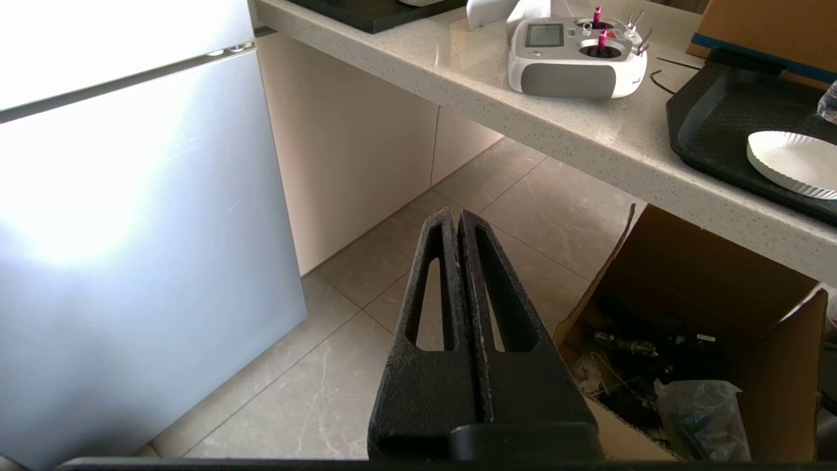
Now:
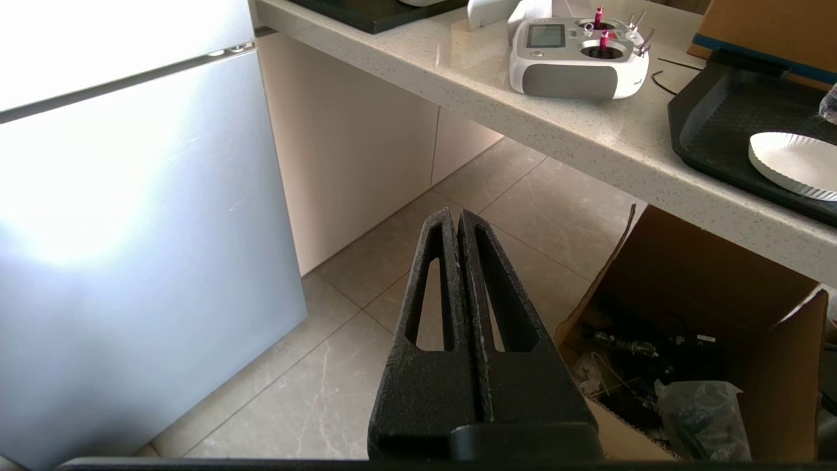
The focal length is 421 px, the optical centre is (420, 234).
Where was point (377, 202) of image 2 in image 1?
[377, 202]
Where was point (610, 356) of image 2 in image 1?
[610, 356]
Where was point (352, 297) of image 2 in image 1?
[352, 297]
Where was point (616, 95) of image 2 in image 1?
[614, 94]
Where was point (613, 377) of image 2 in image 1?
[612, 377]
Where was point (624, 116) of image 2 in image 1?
[623, 115]
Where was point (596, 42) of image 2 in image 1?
[595, 41]
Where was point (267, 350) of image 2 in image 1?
[266, 350]
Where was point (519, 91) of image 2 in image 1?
[518, 91]
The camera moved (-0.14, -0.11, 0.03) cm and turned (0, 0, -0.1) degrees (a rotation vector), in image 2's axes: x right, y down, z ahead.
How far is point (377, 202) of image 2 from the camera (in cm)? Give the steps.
Match in image 1: (377, 202)
Lens distortion: small
Without the rotation = (377, 202) rotated by (0, 0, 0.1) degrees = (377, 202)
Shift in x = 377 - 377 = 0 px, too small to triangulate
Estimated depth ≈ 132.3 cm
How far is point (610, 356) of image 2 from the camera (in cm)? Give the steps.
Match in image 1: (610, 356)
Lens distortion: small
Without the rotation = (610, 356) rotated by (0, 0, 0.1) degrees = (610, 356)
Shift in x = 610 - 610 = 0 px, too small to triangulate
Estimated depth ≈ 116.8 cm
